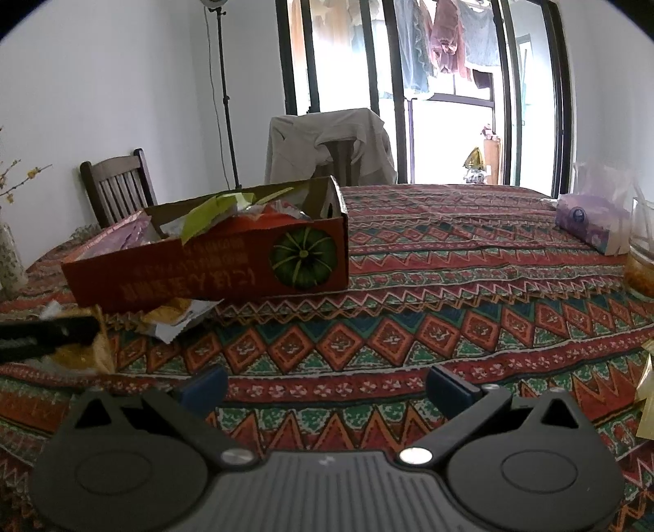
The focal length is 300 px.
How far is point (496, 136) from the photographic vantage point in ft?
10.138

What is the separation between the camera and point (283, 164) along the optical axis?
3.818ft

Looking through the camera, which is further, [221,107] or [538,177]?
[538,177]

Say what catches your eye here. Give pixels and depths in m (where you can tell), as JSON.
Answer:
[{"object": "glass jar", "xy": [642, 262]}, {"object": "box", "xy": [204, 266], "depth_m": 0.258}, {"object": "yellow wrapper", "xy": [646, 393]}, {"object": "purple tissue pack", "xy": [589, 225]}]

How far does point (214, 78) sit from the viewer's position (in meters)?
1.504

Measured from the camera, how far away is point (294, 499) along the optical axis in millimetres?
44

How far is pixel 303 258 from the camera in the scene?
0.259 metres

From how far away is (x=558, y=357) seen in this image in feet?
0.561

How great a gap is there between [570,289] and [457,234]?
0.577 ft

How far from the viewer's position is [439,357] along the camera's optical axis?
19.3 cm

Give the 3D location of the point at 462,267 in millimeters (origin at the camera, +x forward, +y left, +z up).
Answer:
(302, -143, 30)

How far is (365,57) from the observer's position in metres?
1.605

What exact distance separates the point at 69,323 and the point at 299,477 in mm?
164

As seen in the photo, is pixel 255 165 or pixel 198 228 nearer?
pixel 198 228

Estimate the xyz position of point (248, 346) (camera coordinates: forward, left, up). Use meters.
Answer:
(0.222, 0.060, -0.038)

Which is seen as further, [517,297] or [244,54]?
[244,54]

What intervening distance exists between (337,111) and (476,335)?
1.170 m

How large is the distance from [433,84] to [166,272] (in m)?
2.724
